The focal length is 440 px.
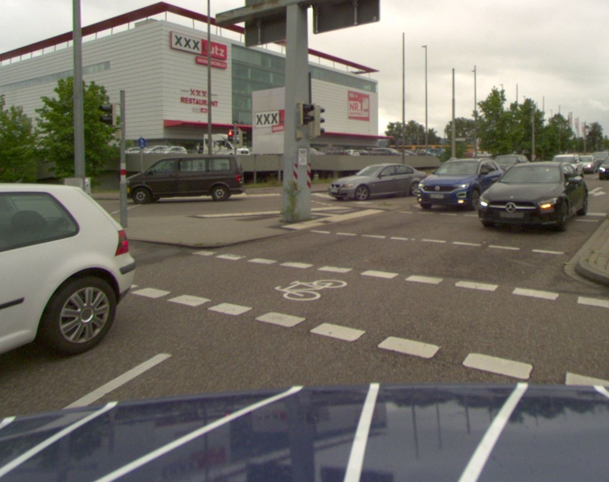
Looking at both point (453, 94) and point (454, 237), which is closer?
point (454, 237)

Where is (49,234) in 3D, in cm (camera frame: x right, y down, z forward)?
(-204, -10, 404)

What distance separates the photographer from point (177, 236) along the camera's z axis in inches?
438

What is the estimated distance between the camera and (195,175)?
18798 millimetres

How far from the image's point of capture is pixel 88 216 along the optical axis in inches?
177

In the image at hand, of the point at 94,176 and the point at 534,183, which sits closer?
the point at 534,183

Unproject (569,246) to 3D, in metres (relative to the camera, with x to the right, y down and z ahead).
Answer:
(5.05, 0.15, 7.73)

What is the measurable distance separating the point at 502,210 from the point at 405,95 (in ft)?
86.4

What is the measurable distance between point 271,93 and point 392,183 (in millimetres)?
14074

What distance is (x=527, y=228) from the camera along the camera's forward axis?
31.7ft

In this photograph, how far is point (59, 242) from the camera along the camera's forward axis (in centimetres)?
412

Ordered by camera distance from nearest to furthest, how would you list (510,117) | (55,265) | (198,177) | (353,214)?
(55,265), (353,214), (198,177), (510,117)

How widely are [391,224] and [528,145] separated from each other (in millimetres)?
62334

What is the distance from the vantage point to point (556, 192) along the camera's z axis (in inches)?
341

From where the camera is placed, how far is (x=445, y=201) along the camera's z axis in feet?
42.6

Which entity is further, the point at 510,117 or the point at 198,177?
the point at 510,117

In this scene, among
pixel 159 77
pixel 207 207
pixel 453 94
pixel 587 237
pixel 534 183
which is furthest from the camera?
pixel 159 77

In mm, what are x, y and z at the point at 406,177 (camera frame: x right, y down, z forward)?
(4390, -2605, 17747)

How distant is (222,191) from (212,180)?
0.61 metres

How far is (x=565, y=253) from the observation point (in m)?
7.16

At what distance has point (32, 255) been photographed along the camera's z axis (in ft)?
13.4

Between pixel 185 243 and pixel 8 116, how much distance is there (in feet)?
136

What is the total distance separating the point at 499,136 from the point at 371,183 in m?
44.5
